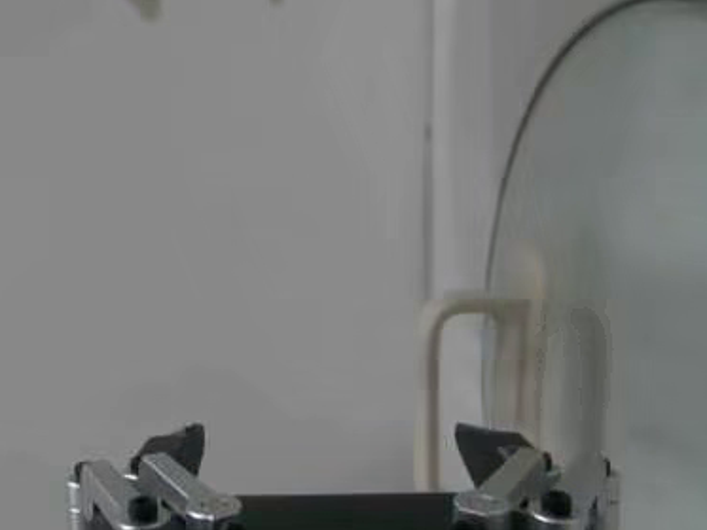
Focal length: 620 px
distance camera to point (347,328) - 24 inches.
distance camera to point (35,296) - 23 inches.
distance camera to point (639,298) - 9 inches.
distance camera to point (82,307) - 23 inches.
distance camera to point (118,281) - 23 inches.
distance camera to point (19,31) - 22 inches.
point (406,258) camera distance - 24 inches.
